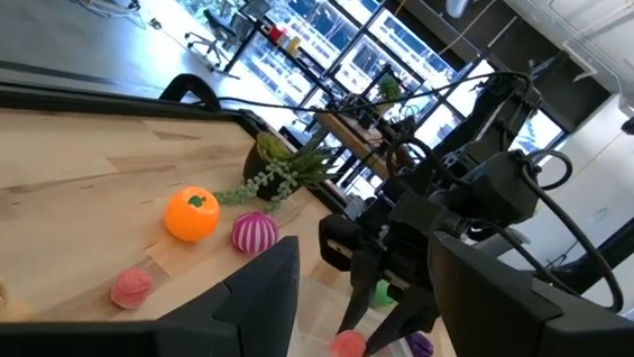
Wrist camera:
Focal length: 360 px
Between point (157, 219) and point (117, 82), the one that lies farther from the camera is point (117, 82).
Looking at point (424, 267) and point (278, 323), the one further back is point (424, 267).
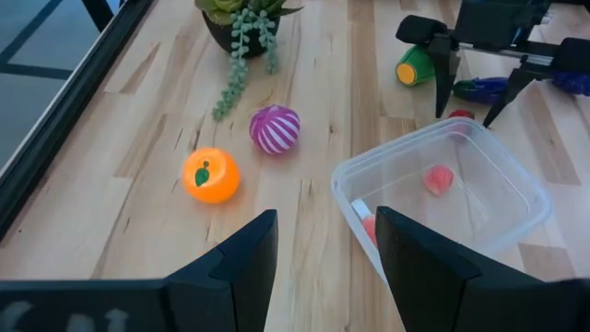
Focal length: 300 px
Between point (35, 17) and point (499, 192), the one that lies farther from the camera is point (35, 17).
Looking at point (377, 213) and point (234, 214), the one further back is point (234, 214).
